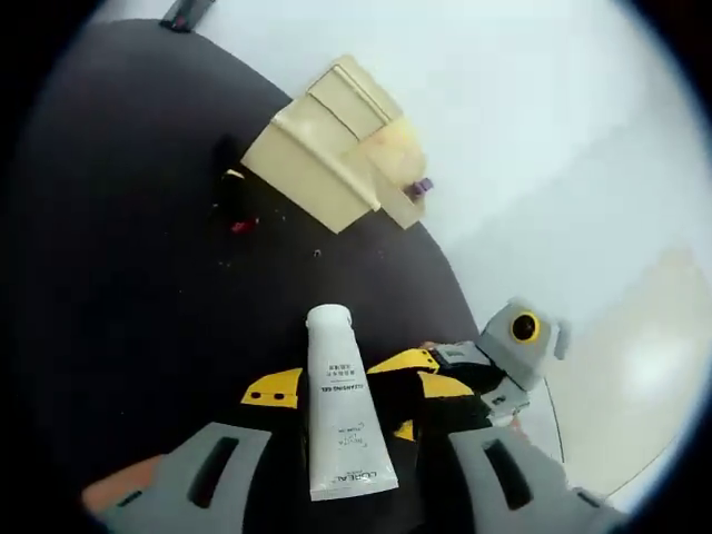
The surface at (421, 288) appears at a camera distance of 380mm.
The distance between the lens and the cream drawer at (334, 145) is 345mm.
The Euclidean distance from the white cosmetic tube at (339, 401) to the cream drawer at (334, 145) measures 363mm.
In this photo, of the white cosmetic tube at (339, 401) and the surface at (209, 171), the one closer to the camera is the white cosmetic tube at (339, 401).
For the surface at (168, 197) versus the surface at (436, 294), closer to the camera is the surface at (168, 197).
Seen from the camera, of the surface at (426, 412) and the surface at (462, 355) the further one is the surface at (462, 355).
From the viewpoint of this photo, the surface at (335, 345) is 117mm away.
